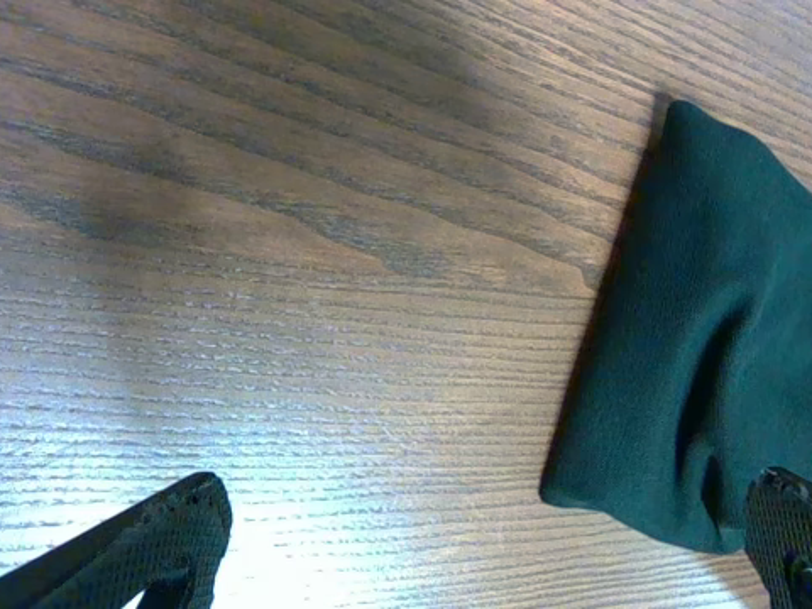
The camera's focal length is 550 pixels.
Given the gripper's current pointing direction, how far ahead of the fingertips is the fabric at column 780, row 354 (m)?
0.140

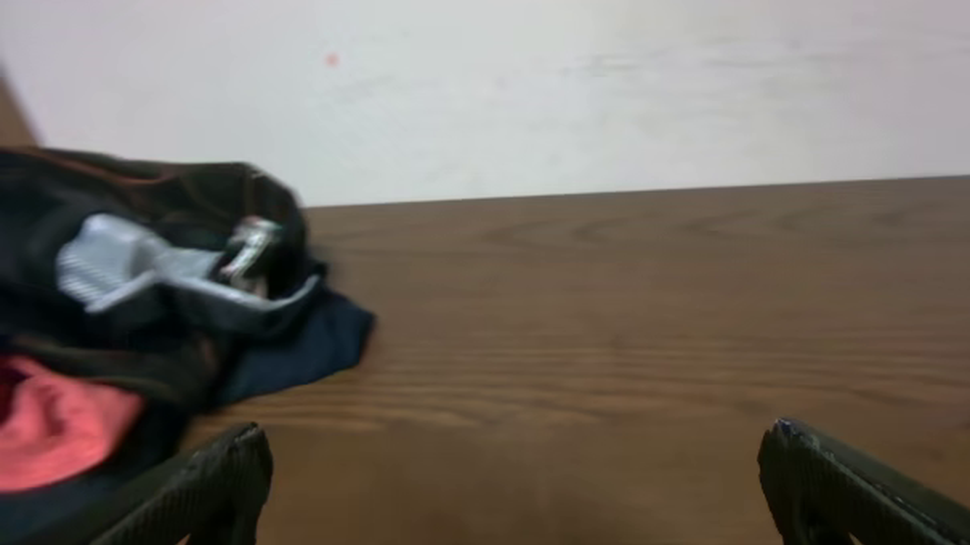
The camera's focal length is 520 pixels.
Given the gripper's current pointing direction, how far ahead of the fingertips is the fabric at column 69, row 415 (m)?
0.134

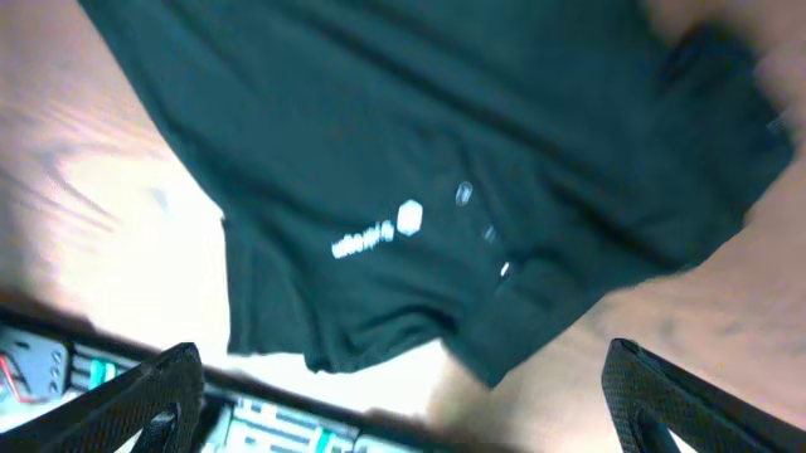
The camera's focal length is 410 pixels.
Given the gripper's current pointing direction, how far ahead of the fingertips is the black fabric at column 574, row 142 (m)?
0.279

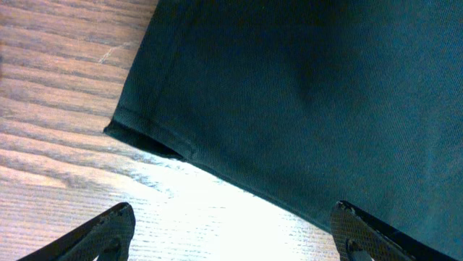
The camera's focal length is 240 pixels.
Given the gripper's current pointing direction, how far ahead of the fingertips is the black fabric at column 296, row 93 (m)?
0.059

